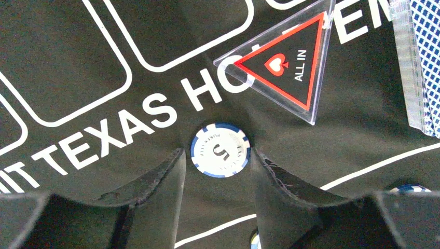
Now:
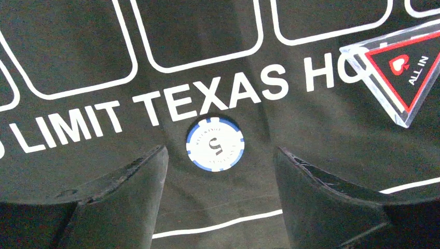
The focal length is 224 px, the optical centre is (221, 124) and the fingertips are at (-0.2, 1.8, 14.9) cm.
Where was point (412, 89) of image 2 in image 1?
[302, 85]
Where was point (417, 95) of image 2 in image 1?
[310, 91]
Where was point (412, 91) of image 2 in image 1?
[303, 87]
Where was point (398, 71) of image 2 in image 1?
[279, 72]
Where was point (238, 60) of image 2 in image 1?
[116, 99]
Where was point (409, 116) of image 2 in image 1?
[312, 113]
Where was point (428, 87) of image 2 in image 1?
[319, 79]
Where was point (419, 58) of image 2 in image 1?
[296, 53]
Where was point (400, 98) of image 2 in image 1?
[293, 98]
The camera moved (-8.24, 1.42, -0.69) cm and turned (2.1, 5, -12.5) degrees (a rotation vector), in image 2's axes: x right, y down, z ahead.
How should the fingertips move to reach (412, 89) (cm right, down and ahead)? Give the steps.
Match in image 1: (302, 85)
Lens distortion: small
Without the rotation = (302, 85) rotated by (-2.1, -5, 12.5) degrees = (286, 110)
Shift in x = 286 - 412 = -126 px
Pixels from centre = 286 - 221 = 65 px
Depth = (focal length · move right - pixels from centre · move ahead) / shift = (224 · (-8.24) - 65 · (-0.69)) / (-126) = (-1845.76 - (-44.85)) / (-126) = -1800.91 / (-126) = 14.3 cm
Right of the camera = (x - centre x) · depth / focal length = (412 - 221) · 14.3 / 224 = 12.2 cm
Down from the camera = (y - centre y) · depth / focal length = (89 - 124) · 14.3 / 224 = -2.2 cm
Offset = (right, down, depth) - fingertips = (12.2, -2.2, 14.3) - (-0.2, 1.8, 14.9) = (12.4, -4.0, -0.6) cm
Between the fingers? no
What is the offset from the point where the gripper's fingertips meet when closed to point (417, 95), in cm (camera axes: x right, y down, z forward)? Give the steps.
Match in image 1: (310, 91)
Lens distortion: small
Without the rotation = (310, 91) rotated by (-2.1, -5, 12.5) degrees = (292, 117)
Shift in x = 292 - 417 = -125 px
Pixels from centre = 292 - 221 = 71 px
Depth = (focal length · move right - pixels from centre · move ahead) / shift = (224 · (-8.24) - 71 · (-0.69)) / (-125) = (-1845.76 - (-48.99)) / (-125) = -1796.77 / (-125) = 14.4 cm
Right of the camera ≈ 12.8 cm
Down from the camera ≈ -1.9 cm
Offset = (right, down, depth) - fingertips = (12.8, -1.9, 14.4) - (-0.2, 1.8, 14.9) = (13.0, -3.7, -0.5) cm
Between the fingers? no
